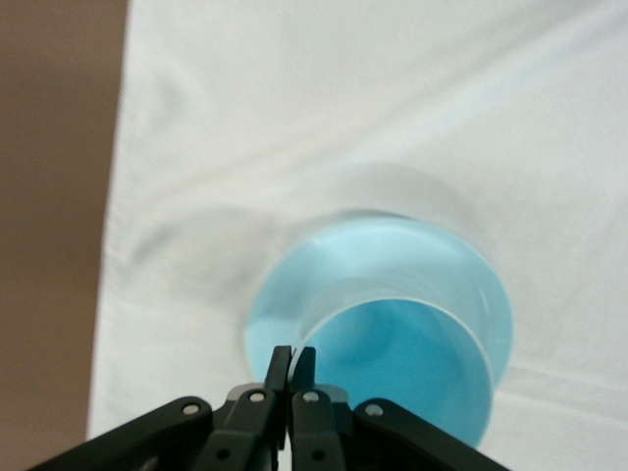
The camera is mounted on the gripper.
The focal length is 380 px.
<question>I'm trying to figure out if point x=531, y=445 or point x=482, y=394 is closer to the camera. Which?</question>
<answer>point x=482, y=394</answer>
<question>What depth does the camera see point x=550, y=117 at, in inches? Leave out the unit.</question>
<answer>9.4</answer>
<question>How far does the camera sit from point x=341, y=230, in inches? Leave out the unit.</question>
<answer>10.2</answer>
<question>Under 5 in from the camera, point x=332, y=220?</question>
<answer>no</answer>
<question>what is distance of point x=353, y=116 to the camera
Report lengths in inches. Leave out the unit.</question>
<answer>9.5</answer>
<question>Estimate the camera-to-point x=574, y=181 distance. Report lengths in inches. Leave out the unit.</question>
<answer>9.8</answer>
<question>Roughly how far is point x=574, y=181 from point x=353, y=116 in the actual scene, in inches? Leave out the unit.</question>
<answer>6.0</answer>
